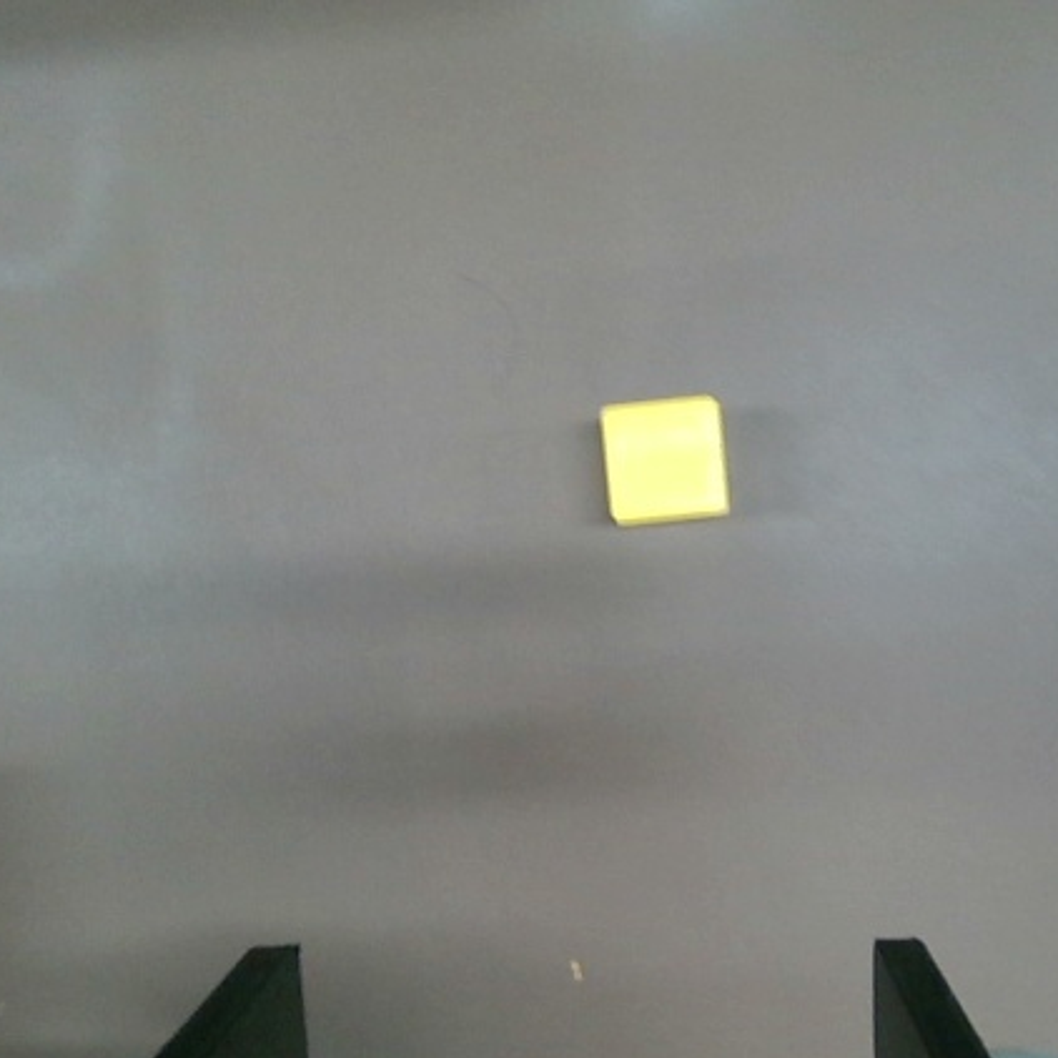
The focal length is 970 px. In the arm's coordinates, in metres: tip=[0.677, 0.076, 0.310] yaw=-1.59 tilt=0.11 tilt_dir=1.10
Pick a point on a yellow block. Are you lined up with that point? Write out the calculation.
Yellow block: pixel (660, 445)
Going straight down, the gripper lands at: (685, 686)
Gap right in the image ≈ -0.006 m
Gap up in the image ≈ 0.110 m
Image right, in the arm's axes = (cos(yaw), sin(yaw)) = (cos(-1.59), sin(-1.59)) = (-0.019, -1.000)
Image up, in the arm's axes = (-sin(yaw), cos(yaw)) = (1.000, -0.019)
Move = gap right × image right + gap up × image up = -0.006 × (-0.019, -1.000) + 0.110 × (1.000, -0.019) = (0.110, 0.004) m
Target = tip + move = (0.677, 0.076) + (0.110, 0.004) = (0.787, 0.080) m
Length of the move = √(0.110² + 0.004²) = 0.110 m
Lined up (within 0.02 m)? 0.110 ≥ 0.02, so no
